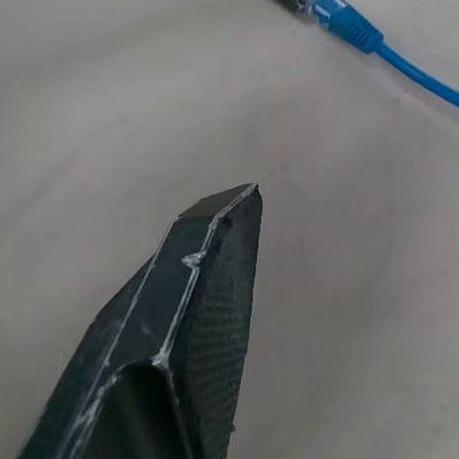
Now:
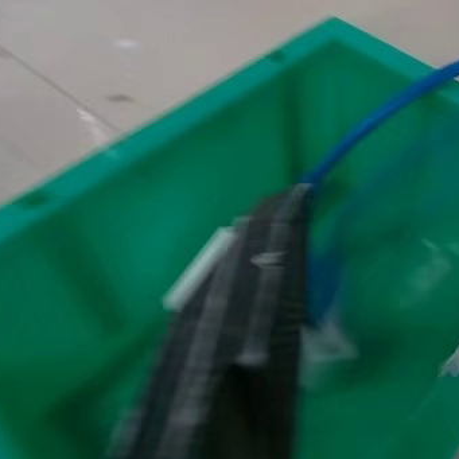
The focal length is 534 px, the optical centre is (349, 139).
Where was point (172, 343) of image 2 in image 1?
on the gripper
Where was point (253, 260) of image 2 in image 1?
on the gripper
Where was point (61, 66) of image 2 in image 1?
out of view
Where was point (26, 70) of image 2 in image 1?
out of view
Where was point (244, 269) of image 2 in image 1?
on the gripper
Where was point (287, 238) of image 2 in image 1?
on the gripper
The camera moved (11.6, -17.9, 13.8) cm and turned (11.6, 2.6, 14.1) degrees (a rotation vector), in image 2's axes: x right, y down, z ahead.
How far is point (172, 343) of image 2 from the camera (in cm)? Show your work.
Match in image 1: it moves with the camera, so can't triangulate
Depth ≈ 6.1 cm
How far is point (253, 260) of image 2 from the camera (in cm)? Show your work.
Match in image 1: it moves with the camera, so can't triangulate
Depth ≈ 7.1 cm
